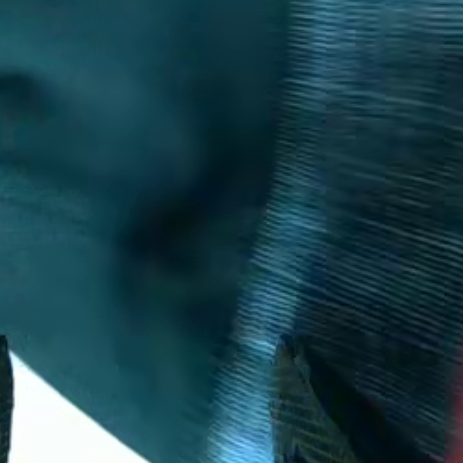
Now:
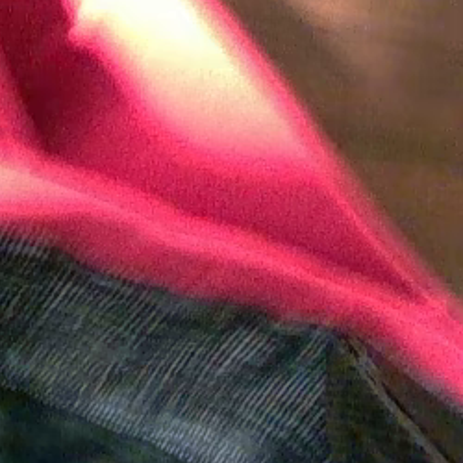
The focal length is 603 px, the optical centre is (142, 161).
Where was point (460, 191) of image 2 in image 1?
out of view
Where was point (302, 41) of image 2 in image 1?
out of view
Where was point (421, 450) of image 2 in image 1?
on the gripper
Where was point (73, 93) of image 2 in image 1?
out of view
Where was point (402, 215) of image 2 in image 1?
out of view
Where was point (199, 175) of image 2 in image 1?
out of view
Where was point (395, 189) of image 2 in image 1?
out of view
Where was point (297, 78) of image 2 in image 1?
out of view
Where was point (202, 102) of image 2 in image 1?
out of view
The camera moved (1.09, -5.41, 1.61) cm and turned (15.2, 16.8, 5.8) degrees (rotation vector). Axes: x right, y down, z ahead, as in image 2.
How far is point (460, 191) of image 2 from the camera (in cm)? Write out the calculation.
Same point in image 1: out of view, so can't triangulate
Depth by eye ~ 12.9 cm
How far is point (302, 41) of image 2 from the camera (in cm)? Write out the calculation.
Same point in image 1: out of view, so can't triangulate
Depth by eye ~ 13.4 cm
